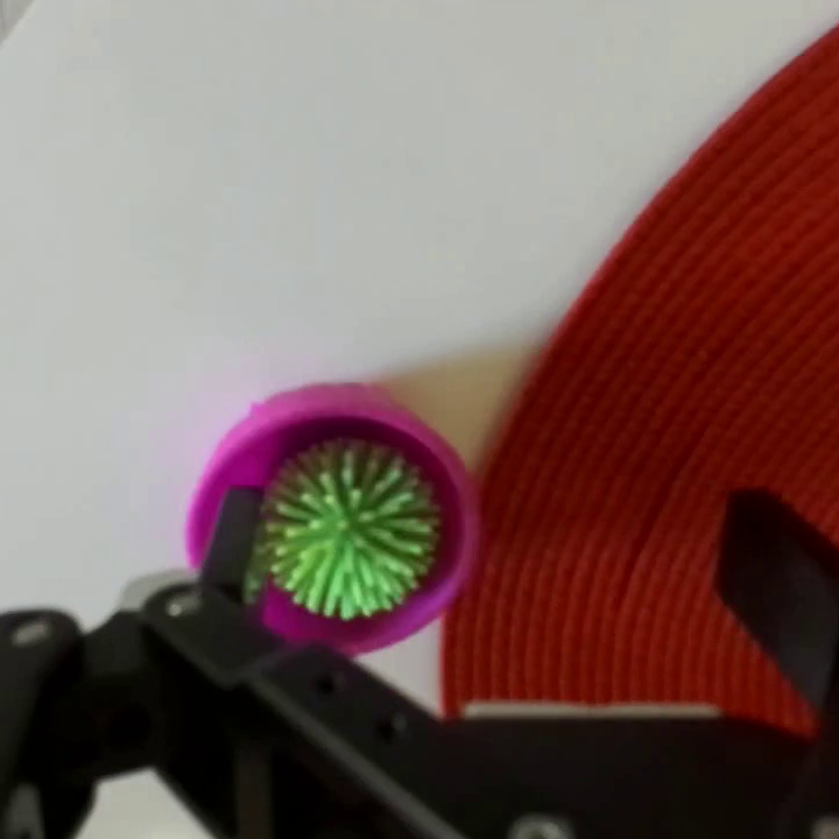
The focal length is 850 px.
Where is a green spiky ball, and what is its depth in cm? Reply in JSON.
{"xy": [347, 537], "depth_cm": 17.3}
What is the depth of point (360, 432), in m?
0.18
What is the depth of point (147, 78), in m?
0.17
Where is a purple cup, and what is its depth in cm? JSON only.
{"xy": [311, 415], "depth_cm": 17.3}
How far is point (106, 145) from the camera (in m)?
0.18
